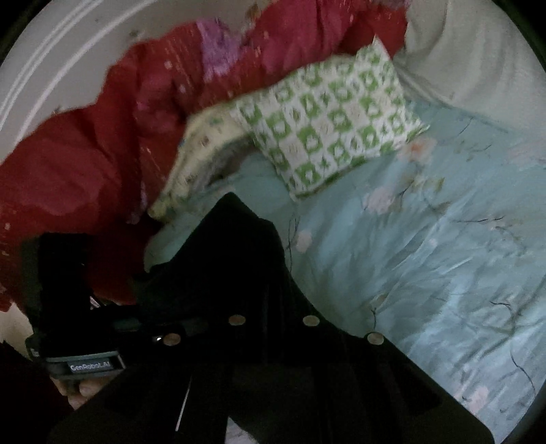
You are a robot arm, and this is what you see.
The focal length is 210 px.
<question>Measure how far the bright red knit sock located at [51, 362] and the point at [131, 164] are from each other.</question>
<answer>No bright red knit sock in view, so I can't say.</answer>
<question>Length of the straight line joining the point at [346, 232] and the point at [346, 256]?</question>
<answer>Roughly 37 mm.</answer>
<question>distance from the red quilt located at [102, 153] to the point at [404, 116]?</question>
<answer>Roughly 510 mm.</answer>
